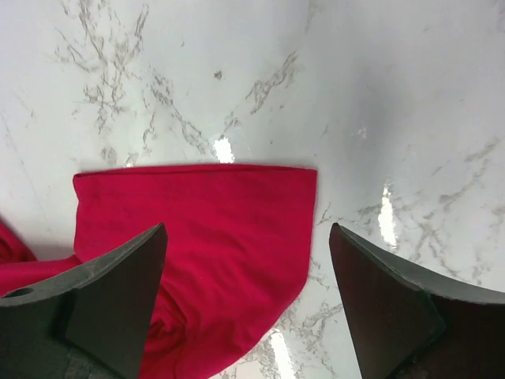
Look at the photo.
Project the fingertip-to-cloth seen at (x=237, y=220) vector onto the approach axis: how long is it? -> 33 millimetres or so.
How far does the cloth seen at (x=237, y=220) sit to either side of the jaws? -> 6 millimetres left, more or less.
